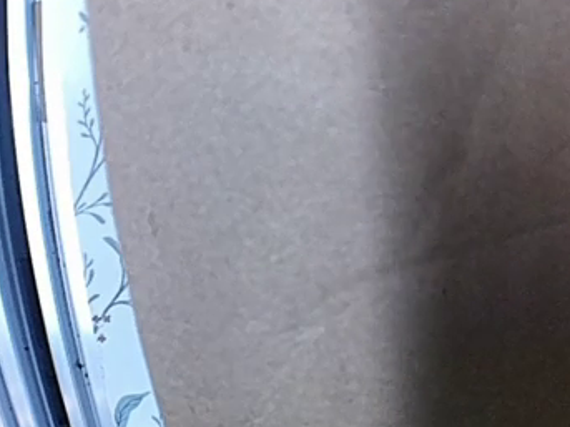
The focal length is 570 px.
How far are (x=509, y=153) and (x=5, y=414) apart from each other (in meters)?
0.292

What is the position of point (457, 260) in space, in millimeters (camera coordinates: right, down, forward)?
(18, 5, 58)

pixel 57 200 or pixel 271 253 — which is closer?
pixel 271 253

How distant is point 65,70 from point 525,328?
0.225m

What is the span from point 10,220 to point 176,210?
22.4cm

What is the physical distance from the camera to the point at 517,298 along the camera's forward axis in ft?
0.195

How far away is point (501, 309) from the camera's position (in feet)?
0.196

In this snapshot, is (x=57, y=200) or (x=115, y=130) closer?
(x=115, y=130)

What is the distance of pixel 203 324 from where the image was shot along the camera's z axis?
2.62 inches

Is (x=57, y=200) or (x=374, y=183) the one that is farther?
(x=57, y=200)

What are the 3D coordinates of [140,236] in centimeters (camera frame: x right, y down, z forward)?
(-1.7, 0.3, 6.7)

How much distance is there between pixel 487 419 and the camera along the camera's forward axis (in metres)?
0.063

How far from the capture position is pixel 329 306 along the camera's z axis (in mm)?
61

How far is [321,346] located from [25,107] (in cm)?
22.1

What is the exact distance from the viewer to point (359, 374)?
0.063 m

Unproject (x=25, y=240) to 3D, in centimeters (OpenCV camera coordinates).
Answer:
(-12.7, 1.2, 25.8)

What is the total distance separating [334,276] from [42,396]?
266 millimetres

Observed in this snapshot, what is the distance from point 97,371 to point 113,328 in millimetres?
28

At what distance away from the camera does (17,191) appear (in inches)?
9.91

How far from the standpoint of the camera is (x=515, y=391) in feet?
0.205

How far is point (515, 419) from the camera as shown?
64 mm
